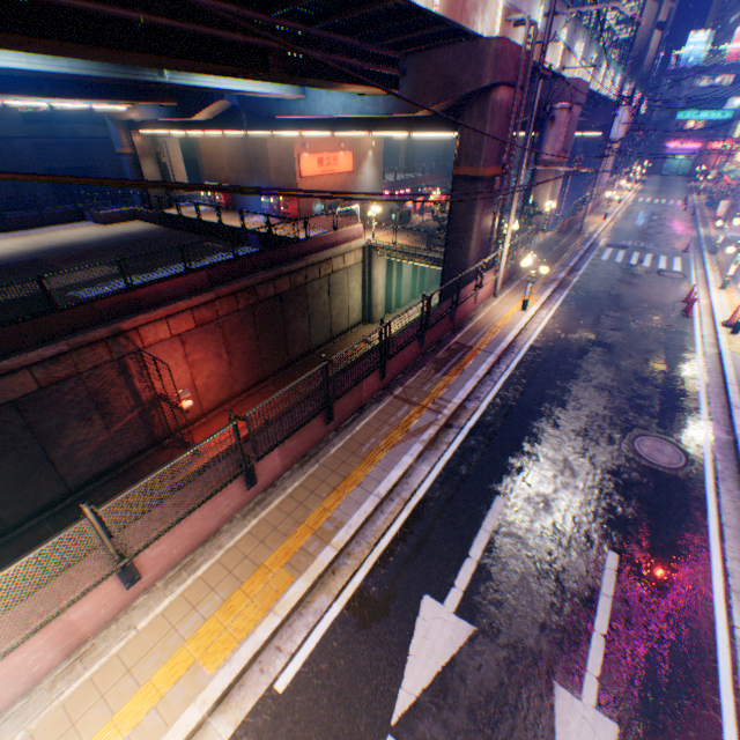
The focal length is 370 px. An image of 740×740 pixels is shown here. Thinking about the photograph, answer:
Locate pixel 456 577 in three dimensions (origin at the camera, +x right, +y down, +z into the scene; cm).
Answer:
(152, 366, 652)

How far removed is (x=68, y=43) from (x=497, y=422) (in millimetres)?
12595

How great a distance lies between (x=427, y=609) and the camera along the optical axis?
6074 mm

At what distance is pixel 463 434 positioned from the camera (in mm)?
9625

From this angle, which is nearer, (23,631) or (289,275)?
(23,631)

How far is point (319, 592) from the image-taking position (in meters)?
6.28

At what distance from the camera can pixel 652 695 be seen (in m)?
5.16

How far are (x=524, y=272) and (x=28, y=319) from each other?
21510mm

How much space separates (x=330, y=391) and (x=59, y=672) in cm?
596

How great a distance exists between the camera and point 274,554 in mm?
6641

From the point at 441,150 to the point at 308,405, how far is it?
80.2 m

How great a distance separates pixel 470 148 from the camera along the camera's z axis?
15695 millimetres

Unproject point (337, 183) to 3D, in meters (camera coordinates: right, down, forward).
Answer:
(-2.93, -16.59, 32.88)

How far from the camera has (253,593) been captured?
606cm

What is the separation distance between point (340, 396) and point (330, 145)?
29484mm

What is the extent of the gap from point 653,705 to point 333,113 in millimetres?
22126

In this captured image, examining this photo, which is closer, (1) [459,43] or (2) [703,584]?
(2) [703,584]

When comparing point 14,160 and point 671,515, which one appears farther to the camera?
point 14,160

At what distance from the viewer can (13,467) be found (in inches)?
510

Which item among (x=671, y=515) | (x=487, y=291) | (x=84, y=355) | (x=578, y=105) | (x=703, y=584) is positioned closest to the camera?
(x=703, y=584)

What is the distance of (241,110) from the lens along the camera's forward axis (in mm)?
22984

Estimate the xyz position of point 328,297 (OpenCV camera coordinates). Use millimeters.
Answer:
(-2685, -4727, 24203)

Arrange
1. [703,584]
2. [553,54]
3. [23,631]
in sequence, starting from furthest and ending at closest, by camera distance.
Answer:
[553,54] > [703,584] > [23,631]
